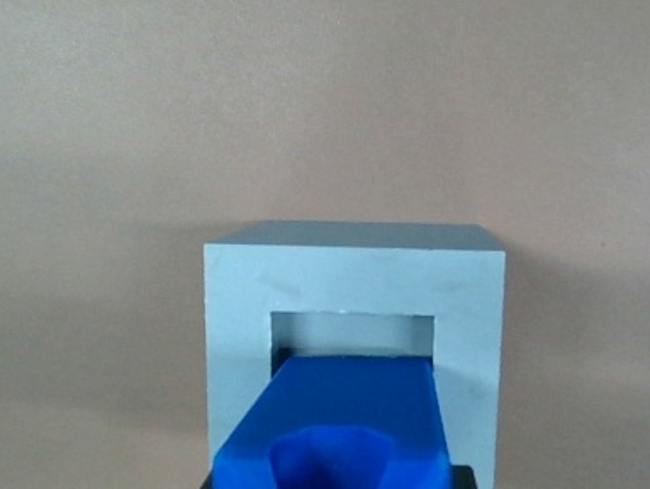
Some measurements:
Looking at this photo, what's the depth of pixel (357, 240)?
21.6 cm
Looking at this photo, what's the depth of pixel (90, 277)?
29.0 cm
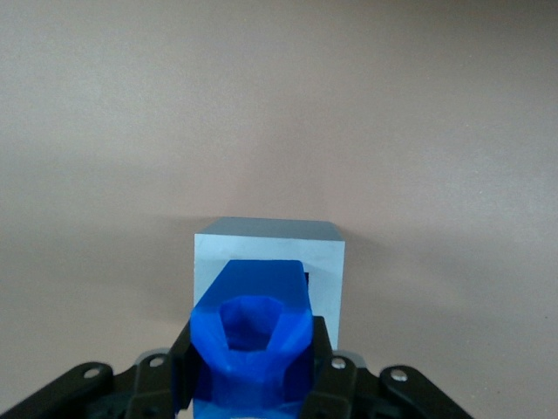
Looking at this photo, what's the depth of pixel (149, 216)?
28.0 cm
Looking at this photo, what's the depth of pixel (45, 135)?
27.4 cm
